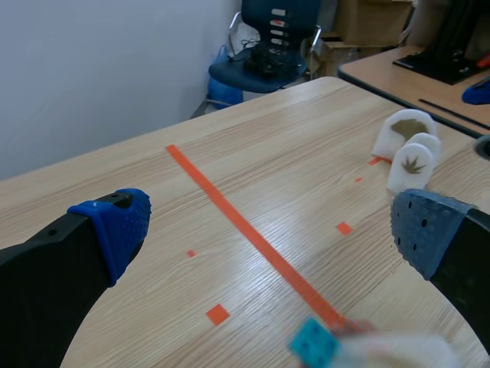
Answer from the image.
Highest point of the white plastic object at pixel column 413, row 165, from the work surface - 8 centimetres
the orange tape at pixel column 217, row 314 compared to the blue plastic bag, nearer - the orange tape
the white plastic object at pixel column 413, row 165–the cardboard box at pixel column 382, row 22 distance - 214 centimetres
